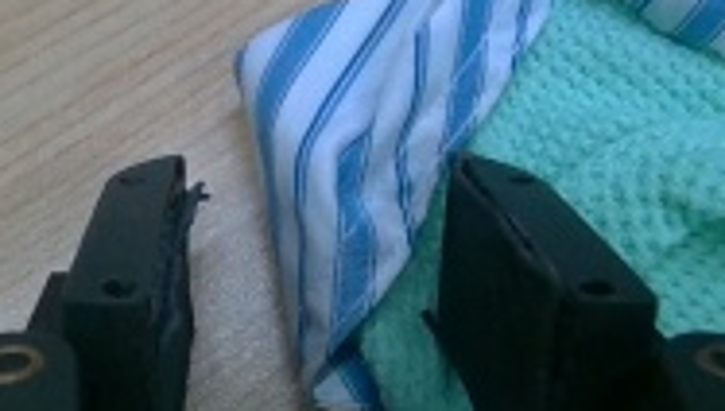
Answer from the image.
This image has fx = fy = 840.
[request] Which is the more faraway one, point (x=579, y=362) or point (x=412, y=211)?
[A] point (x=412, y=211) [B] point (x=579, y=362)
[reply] [A] point (x=412, y=211)
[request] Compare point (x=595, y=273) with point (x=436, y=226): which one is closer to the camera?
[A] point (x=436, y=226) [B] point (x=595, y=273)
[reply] [B] point (x=595, y=273)
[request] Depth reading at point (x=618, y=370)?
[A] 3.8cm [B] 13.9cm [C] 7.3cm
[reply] [C] 7.3cm
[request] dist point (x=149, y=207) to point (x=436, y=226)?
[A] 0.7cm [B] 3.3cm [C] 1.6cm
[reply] [B] 3.3cm
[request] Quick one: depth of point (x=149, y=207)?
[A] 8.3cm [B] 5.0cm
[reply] [A] 8.3cm
